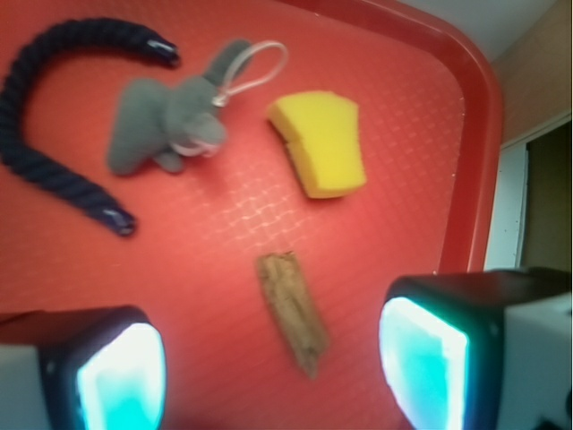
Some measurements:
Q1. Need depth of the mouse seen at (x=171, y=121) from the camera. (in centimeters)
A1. Its depth is about 13.0 centimeters.

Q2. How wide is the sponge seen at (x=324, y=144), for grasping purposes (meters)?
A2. About 0.038 meters, judging by the image.

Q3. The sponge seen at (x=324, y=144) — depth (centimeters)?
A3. It's 14.6 centimeters away.

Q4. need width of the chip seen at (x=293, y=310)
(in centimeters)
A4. It measures about 2.1 centimeters.

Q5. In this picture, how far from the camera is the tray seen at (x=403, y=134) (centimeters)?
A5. It's 18.3 centimeters away.

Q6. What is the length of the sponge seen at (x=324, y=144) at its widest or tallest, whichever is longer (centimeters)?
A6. 5.5 centimeters end to end.

